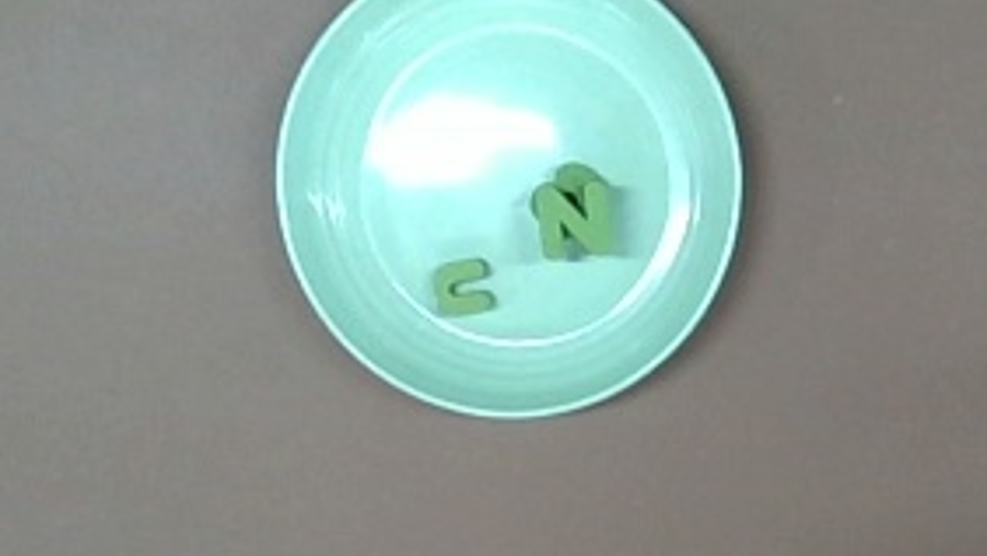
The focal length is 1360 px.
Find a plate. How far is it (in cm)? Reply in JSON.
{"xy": [505, 155], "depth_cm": 59.4}
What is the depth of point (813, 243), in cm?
59.8
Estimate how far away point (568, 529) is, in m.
0.626
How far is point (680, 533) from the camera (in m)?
0.624
